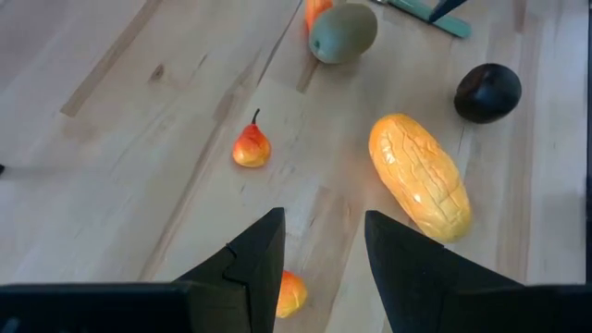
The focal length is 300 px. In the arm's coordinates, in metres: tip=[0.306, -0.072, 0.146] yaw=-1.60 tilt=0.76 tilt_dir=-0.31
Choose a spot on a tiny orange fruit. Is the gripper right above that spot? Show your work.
Tiny orange fruit: at (289, 291)
Going straight down, the gripper lands at: (267, 257)
Error right in the picture ≈ 0.013 m
Error up in the picture ≈ -0.025 m
Picture right, in the arm's axes = (cos(yaw), sin(yaw)) = (cos(-1.60), sin(-1.60)) = (-0.029, -1.000)
Picture up, in the arm's axes = (-sin(yaw), cos(yaw)) = (1.000, -0.029)
Move = error right × picture right + error up × picture up = 0.013 × (-0.029, -1.000) + (-0.025) × (1.000, -0.029) = (-0.025, -0.012) m
Goal = tip + move = (0.306, -0.072) + (-0.025, -0.012) = (0.281, -0.084) m
Length of the move = √((-0.025)² + (-0.012)²) = 0.028 m
Lined up (within 0.02 m)? 0.028 ≥ 0.02, so no
